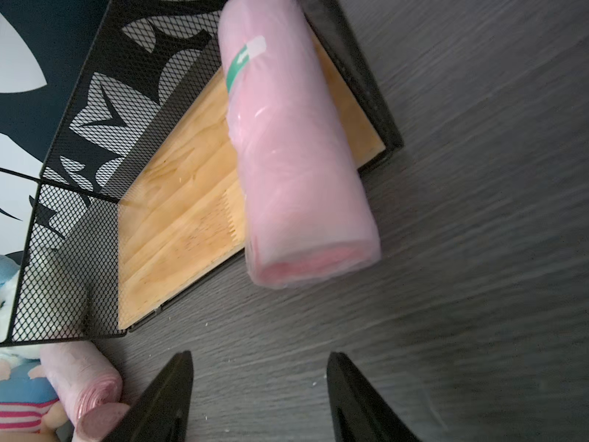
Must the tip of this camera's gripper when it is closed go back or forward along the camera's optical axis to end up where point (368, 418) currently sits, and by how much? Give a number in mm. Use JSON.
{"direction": "back", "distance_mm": 28}

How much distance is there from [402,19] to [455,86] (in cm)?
5.2

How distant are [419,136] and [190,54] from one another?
12.04 inches

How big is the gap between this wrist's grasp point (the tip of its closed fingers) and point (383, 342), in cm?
5.4

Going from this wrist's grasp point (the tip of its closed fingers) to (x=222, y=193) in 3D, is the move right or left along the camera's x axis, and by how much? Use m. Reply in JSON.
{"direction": "left", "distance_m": 0.041}

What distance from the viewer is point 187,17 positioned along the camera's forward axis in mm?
273

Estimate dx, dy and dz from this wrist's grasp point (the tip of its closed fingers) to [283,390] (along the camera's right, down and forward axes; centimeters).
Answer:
(0.5, 3.5, 4.1)

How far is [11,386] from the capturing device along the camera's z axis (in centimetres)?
26.3

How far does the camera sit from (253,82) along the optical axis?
119mm

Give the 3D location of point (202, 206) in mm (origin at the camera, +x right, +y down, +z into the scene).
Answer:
(-73, -11, 186)

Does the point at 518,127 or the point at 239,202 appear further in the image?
the point at 239,202

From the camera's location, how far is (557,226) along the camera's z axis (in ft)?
0.307

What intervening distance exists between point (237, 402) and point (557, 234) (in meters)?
0.169

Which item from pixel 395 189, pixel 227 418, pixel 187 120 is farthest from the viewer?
pixel 187 120

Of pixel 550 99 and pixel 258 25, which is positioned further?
pixel 258 25

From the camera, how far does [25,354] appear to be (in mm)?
265

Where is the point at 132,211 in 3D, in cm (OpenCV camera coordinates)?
(-18.6, -1.0, 26.2)

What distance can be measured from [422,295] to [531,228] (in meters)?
0.041

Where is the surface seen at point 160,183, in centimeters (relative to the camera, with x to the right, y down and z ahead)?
(-13.5, -3.4, 23.3)

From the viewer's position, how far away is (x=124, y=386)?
233 millimetres

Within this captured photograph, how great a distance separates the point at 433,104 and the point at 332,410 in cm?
12.7

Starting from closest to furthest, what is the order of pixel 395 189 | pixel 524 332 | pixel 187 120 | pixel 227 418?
pixel 524 332, pixel 395 189, pixel 227 418, pixel 187 120

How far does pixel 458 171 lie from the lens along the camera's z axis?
0.368 ft

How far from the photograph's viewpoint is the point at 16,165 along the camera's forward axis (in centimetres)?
34.5

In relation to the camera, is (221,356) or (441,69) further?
(221,356)

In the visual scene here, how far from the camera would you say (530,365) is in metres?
0.090

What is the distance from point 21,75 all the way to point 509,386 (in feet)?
1.596
